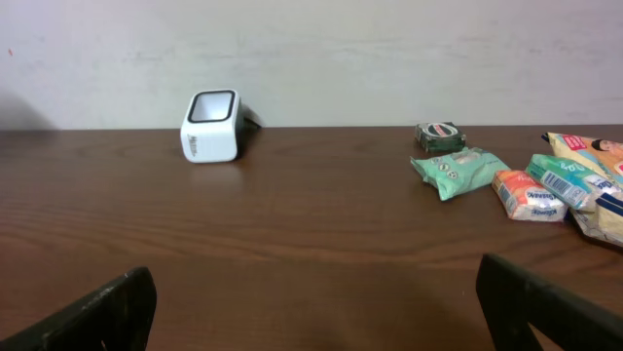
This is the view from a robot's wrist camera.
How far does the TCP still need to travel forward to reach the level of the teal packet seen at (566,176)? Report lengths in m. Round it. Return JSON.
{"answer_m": 0.23}
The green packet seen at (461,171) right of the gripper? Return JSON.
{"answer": true}
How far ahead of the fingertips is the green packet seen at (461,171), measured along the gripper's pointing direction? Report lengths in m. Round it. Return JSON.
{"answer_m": 0.29}
